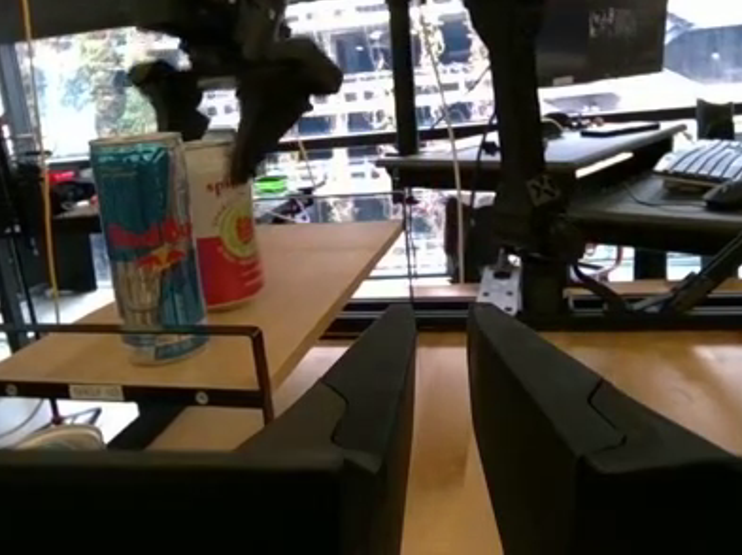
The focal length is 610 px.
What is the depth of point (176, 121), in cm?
47.8
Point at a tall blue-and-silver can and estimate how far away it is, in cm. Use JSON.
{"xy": [153, 244], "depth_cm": 35.2}
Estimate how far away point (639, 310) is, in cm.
68.7
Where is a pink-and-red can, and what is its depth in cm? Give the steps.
Pixel: (229, 225)
Endpoints: (212, 137), (234, 304)
Apparent span = sqrt((234 - 212)^2 + (304 - 137)^2) = 168 px
Physical span: about 12.0 cm
Depth = focal length * physical span / apparent span = 610 * 12.0 / 168 = 43.6 cm
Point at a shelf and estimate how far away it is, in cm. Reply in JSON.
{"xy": [327, 261], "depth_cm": 55.9}
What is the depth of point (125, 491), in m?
0.035
